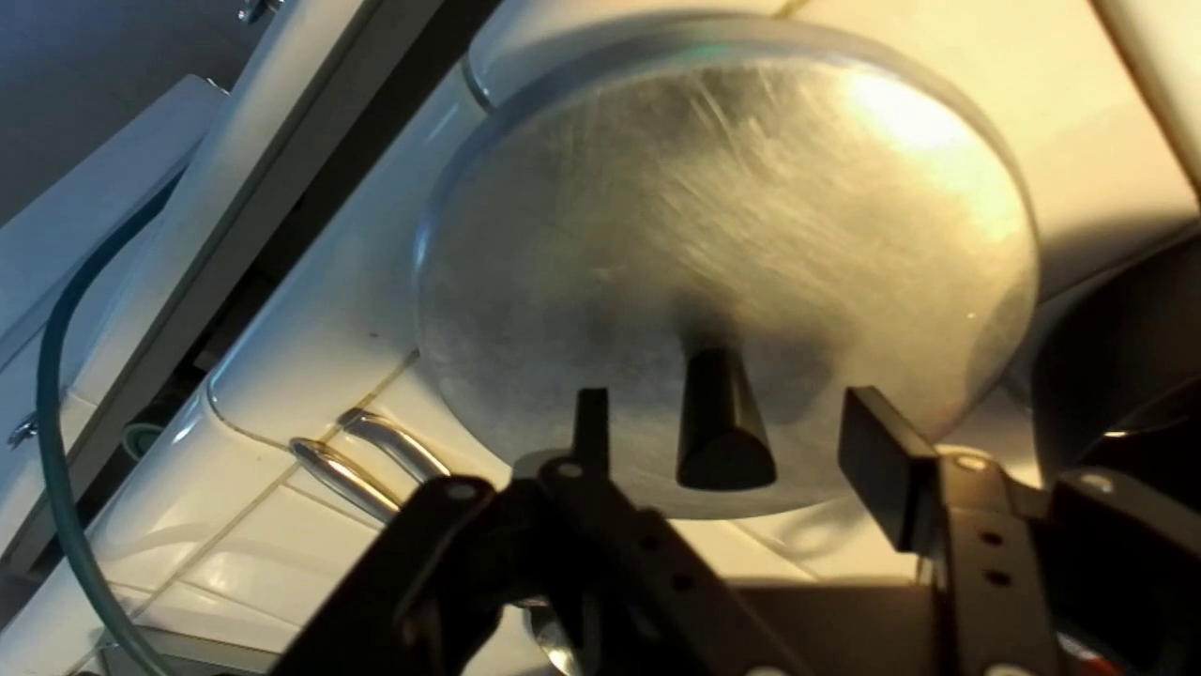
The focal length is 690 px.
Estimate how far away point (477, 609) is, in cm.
11.5
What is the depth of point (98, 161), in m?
0.884
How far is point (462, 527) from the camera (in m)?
0.106
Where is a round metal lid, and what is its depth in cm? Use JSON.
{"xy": [732, 191], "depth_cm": 14.1}
